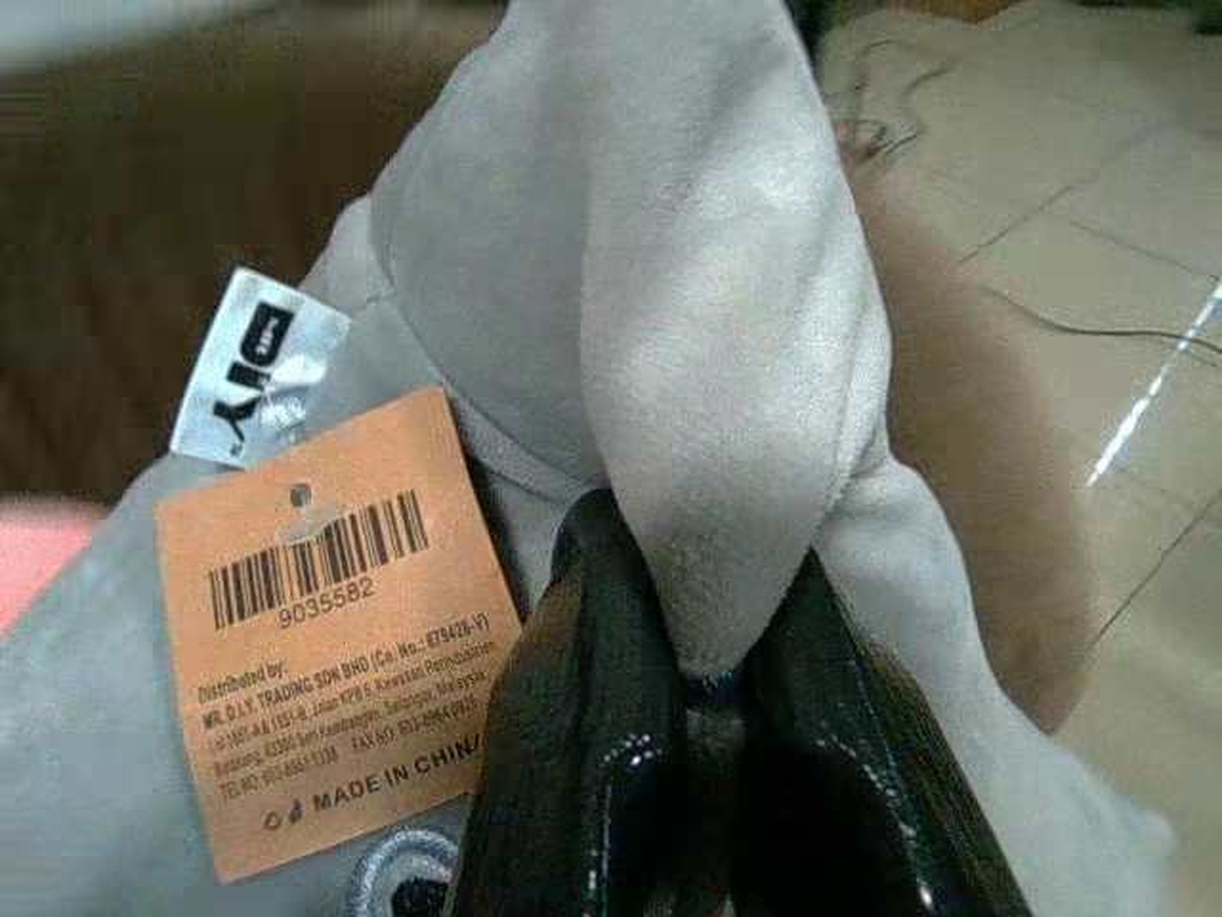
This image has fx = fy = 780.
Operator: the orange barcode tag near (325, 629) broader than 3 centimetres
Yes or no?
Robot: Yes
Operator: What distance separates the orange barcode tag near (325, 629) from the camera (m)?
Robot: I'd say 0.107 metres.
